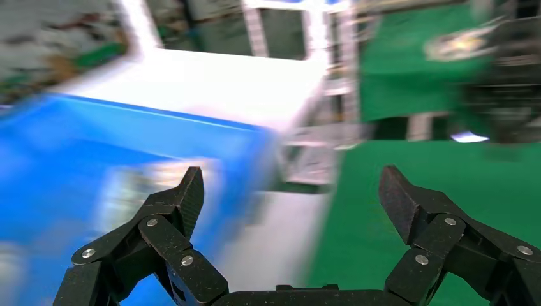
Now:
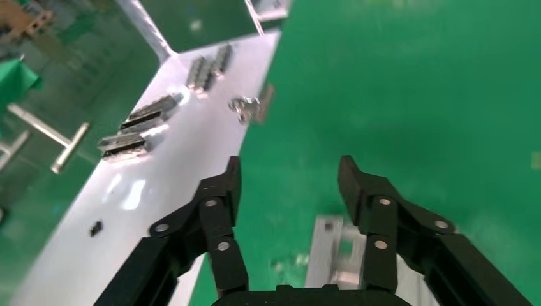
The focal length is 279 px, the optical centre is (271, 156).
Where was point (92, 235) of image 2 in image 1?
out of view
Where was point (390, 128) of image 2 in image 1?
out of view
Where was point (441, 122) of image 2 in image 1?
out of view
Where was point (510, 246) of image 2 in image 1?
out of view
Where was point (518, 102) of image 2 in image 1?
out of view
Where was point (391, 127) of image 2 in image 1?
out of view
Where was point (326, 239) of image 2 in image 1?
out of view
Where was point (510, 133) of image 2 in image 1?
out of view
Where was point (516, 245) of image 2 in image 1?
out of view
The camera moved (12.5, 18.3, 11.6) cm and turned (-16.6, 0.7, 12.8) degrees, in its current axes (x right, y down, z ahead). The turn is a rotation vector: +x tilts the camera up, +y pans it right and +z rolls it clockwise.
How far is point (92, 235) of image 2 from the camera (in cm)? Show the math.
Match in image 1: out of view, so can't triangulate
Depth ≈ 55.2 cm
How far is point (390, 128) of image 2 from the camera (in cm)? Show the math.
Match in image 1: out of view, so can't triangulate
Depth ≈ 33.5 cm
